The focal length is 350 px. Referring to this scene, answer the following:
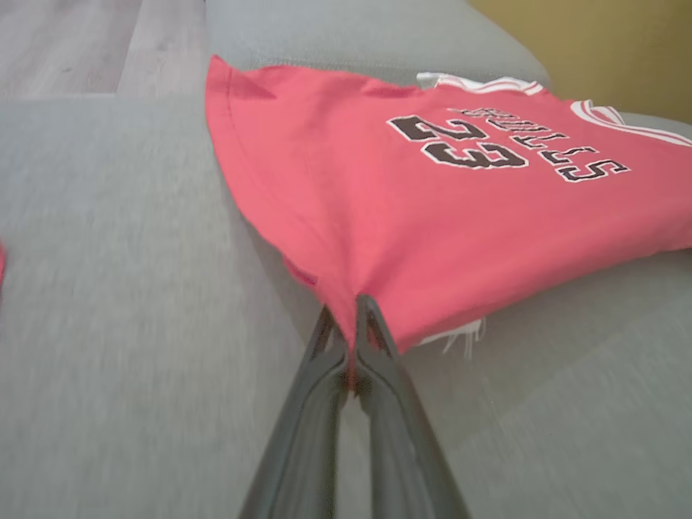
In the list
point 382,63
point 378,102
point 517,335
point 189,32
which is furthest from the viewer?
point 189,32

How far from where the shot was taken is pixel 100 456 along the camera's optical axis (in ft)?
0.368

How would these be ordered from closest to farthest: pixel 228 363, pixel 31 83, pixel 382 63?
pixel 228 363
pixel 382 63
pixel 31 83

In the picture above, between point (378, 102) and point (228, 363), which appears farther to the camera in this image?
point (378, 102)

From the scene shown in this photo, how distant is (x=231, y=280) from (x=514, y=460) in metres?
0.140

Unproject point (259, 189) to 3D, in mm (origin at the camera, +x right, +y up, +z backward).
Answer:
(-44, 36, -183)

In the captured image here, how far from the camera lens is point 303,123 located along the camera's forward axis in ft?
0.792

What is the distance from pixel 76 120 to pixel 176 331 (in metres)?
0.193

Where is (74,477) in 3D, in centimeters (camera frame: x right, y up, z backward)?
(-8.7, -7.0, -10.7)

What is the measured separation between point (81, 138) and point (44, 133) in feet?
0.081

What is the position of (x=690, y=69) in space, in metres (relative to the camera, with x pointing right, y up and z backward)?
(0.567, 0.314, -0.554)

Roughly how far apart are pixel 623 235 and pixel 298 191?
0.553 ft

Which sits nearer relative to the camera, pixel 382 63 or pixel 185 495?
pixel 185 495

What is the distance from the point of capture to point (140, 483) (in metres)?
0.109

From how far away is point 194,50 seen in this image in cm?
123.8

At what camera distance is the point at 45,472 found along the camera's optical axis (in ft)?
0.351

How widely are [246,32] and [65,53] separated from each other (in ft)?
3.252

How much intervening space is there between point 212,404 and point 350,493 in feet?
0.193

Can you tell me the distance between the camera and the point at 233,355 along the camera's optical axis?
141mm

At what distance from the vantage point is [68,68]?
40.38 inches

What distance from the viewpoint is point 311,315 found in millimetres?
157

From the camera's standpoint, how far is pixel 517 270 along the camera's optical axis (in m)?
0.153

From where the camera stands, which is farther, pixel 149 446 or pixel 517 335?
pixel 517 335
